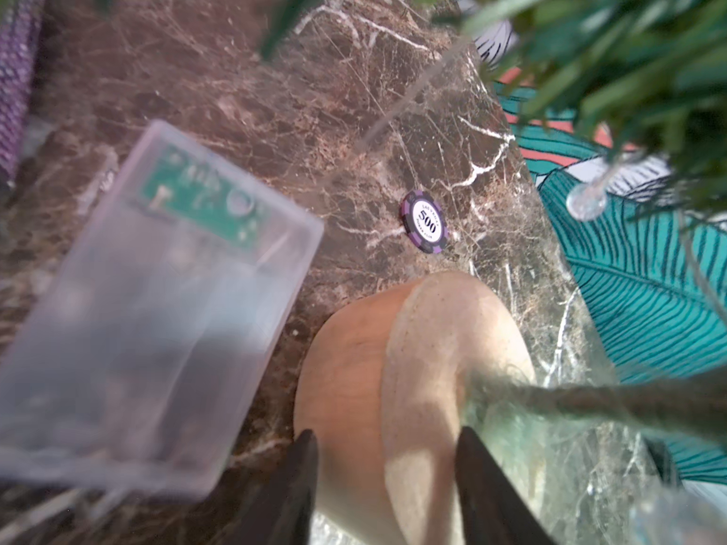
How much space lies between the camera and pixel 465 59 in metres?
0.317

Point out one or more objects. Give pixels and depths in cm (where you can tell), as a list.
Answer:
- purple poker chip (424,228): 19.4 cm
- clear plastic battery box (135,310)
- marble tabletop (232,89): 14.2 cm
- string light (585,202)

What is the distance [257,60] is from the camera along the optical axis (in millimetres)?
154

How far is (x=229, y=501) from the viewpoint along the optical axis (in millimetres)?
103

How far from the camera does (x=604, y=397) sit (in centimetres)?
8.4

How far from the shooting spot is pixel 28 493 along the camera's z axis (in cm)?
8.0

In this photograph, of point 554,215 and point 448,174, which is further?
point 554,215

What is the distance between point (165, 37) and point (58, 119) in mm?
53

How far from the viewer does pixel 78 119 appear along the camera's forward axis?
0.344ft

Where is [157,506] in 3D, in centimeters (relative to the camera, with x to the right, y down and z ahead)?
(-5.6, 6.0, 9.2)

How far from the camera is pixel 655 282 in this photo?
34.9cm

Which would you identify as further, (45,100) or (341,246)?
(341,246)

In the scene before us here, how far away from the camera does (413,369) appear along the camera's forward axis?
0.088 metres

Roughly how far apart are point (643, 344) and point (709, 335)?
2.39 inches

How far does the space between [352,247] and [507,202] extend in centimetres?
19.7

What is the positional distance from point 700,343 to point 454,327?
1.407ft

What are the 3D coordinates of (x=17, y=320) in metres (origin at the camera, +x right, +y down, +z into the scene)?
(-0.087, 0.011, 0.086)

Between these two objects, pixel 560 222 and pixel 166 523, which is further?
pixel 560 222
